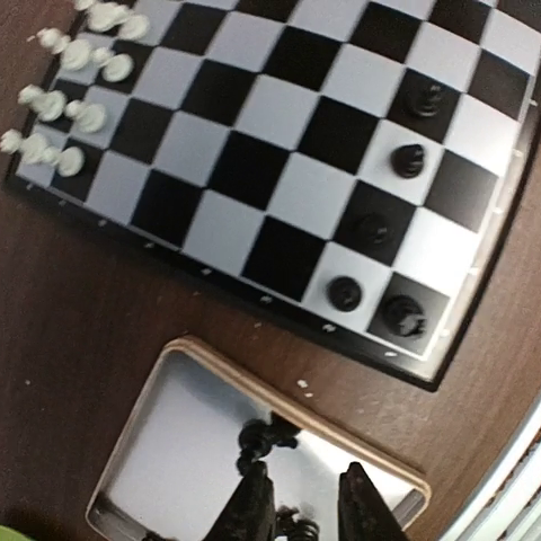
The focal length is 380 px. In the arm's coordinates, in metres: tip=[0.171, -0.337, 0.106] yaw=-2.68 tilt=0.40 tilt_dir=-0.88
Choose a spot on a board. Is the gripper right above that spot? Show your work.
Board: at (260, 117)
Where the gripper would land: (323, 376)
Gap right in the image ≈ -0.029 m
Gap up in the image ≈ 0.127 m
Image right, in the arm's axes = (cos(yaw), sin(yaw)) = (cos(-2.68), sin(-2.68)) = (-0.895, -0.445)
Image up, in the arm's axes = (-sin(yaw), cos(yaw)) = (0.445, -0.895)
Move = gap right × image right + gap up × image up = -0.029 × (-0.895, -0.445) + 0.127 × (0.445, -0.895) = (0.082, -0.101) m
Target = tip + move = (0.171, -0.337) + (0.082, -0.101) = (0.253, -0.438) m
Distance to move = √(0.082² + (-0.101)²) = 0.130 m
Lined up (within 0.02 m)? 0.130 ≥ 0.02, so no
